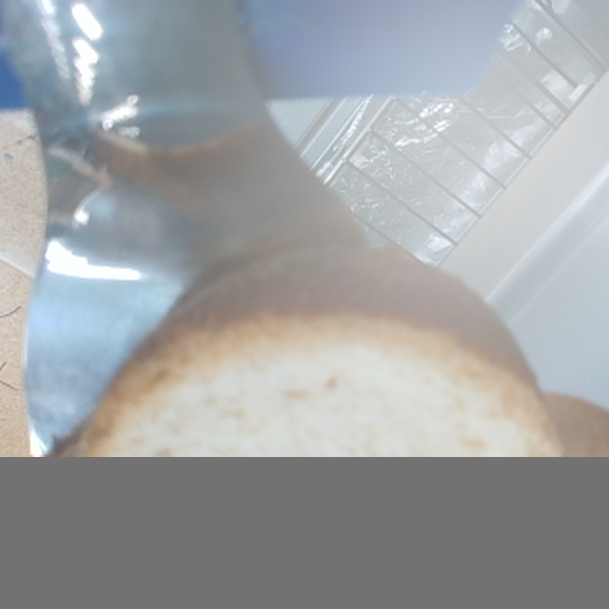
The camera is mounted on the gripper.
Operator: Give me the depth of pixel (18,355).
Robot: 42.3 centimetres
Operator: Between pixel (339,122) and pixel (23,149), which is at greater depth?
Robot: Pixel (23,149)
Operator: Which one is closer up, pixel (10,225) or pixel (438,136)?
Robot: Pixel (438,136)
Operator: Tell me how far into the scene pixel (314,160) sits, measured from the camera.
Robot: 32.1 centimetres
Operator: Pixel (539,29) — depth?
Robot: 29.6 centimetres
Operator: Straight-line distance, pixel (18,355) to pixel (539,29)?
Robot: 40.0 centimetres
